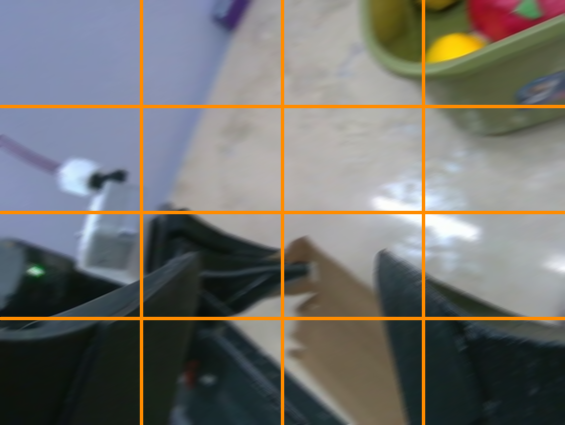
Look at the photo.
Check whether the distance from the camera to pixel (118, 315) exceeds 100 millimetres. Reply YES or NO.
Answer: NO
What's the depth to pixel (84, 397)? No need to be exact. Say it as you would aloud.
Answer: sixty-six millimetres
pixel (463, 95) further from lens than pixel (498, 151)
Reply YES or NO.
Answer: NO
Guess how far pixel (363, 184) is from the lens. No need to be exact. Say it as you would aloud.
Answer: four hundred forty-seven millimetres
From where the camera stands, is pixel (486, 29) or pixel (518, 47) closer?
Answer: pixel (518, 47)
